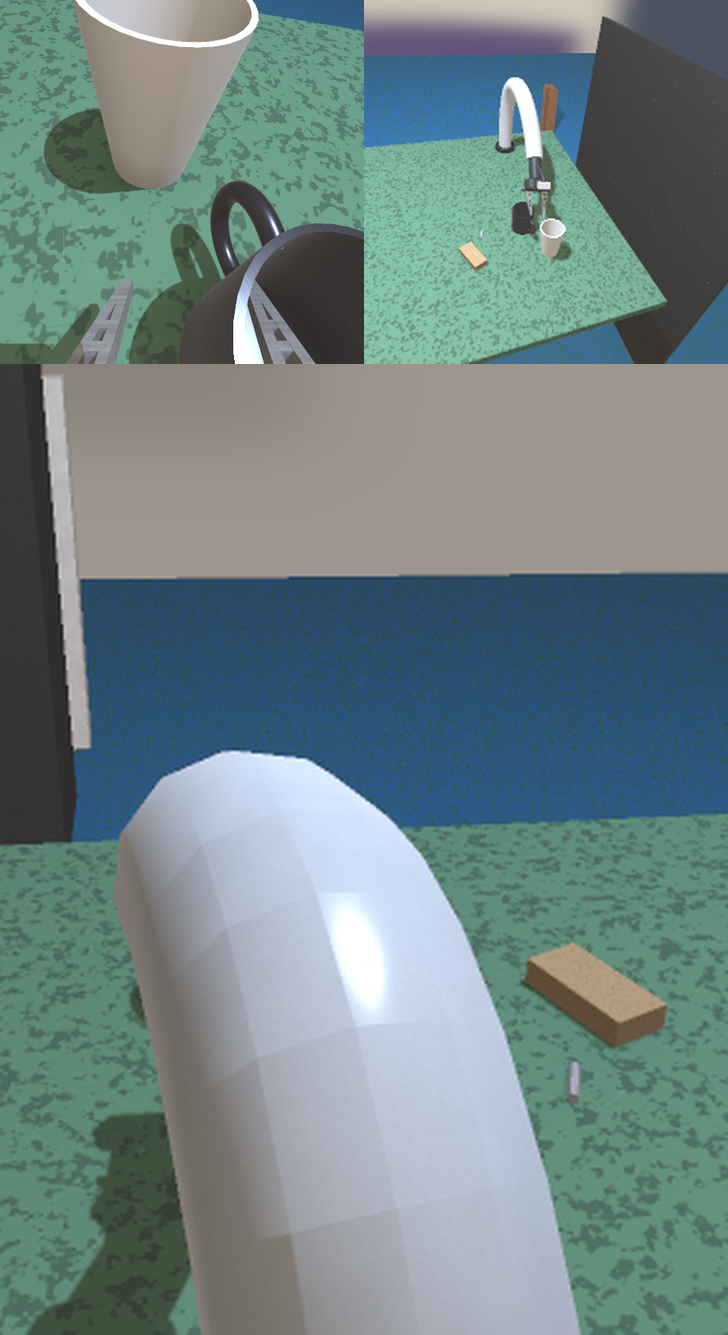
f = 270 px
Between the spot at <65, 68> and the spot at <200, 295>, the nearer to the camera turns out to be the spot at <200, 295>.
Seen from the camera, the spot at <195, 71> lies at a depth of 99 mm.
Measured from the camera, the mug at <307, 290> is 133 mm away.
The camera sees the cup at <157, 74> at a depth of 98 mm.
From the viewpoint of this photo, the spot at <142, 12> is 141 mm away.
Between the mug at <307, 290> and the cup at <157, 74>, the distance is 122 mm.
